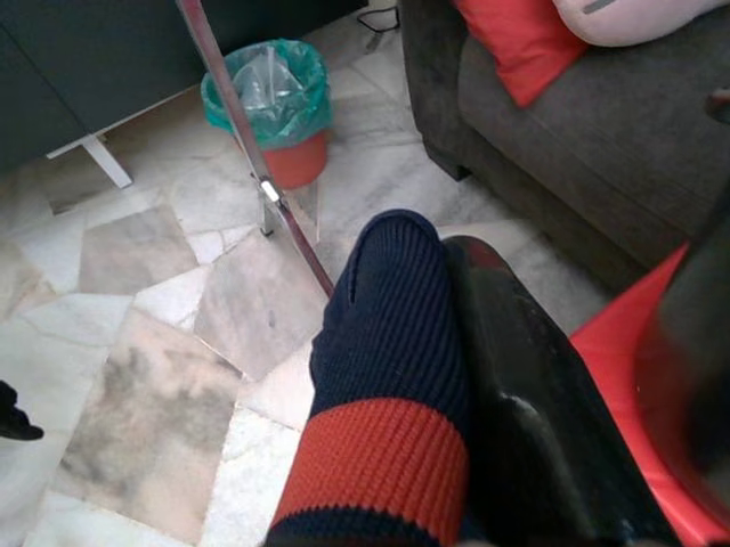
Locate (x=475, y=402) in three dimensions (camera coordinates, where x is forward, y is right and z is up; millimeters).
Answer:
(62, 14, -19)

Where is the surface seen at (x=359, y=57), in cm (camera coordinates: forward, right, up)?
(125.1, -2.8, 57.7)

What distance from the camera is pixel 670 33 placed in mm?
548

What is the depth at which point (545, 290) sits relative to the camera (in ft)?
2.755

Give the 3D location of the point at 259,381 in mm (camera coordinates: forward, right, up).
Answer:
(815, -199, -206)

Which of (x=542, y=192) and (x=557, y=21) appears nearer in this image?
(x=557, y=21)

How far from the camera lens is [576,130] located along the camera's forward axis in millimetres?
603

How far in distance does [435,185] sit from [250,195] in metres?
0.420

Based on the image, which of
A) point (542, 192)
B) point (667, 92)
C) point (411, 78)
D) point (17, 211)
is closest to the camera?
point (667, 92)

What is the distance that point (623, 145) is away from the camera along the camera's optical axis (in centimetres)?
56.0

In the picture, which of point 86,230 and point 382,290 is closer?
point 382,290

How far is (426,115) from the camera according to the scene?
913 mm

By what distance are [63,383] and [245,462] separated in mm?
404

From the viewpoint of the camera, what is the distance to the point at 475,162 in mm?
862

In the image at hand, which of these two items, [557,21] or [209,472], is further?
[209,472]

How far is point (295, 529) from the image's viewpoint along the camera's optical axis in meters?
0.062

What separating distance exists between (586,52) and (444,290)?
0.644 metres

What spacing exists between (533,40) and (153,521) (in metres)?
0.900

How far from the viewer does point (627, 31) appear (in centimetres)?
52.9

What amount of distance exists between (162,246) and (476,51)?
2.447 feet

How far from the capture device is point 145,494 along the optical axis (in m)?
0.735

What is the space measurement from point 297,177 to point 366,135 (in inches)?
8.43

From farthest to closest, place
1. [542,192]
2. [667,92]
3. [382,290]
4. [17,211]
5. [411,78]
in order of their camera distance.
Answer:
[17,211], [411,78], [542,192], [667,92], [382,290]
